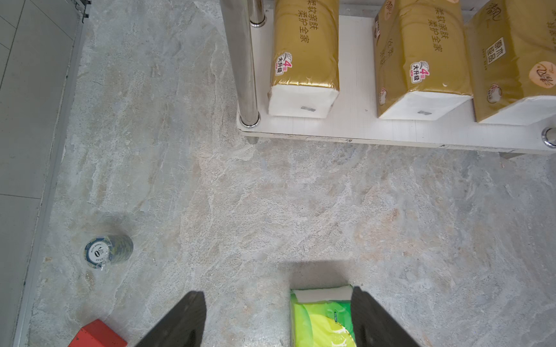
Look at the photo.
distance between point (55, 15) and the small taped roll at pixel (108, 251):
41.1 cm.
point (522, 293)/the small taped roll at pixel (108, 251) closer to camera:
The small taped roll at pixel (108, 251).
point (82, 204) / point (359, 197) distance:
44.3 cm.
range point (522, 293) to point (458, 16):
40.3 cm.
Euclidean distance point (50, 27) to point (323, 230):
57.1 cm.
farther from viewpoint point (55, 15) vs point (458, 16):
Point (55, 15).
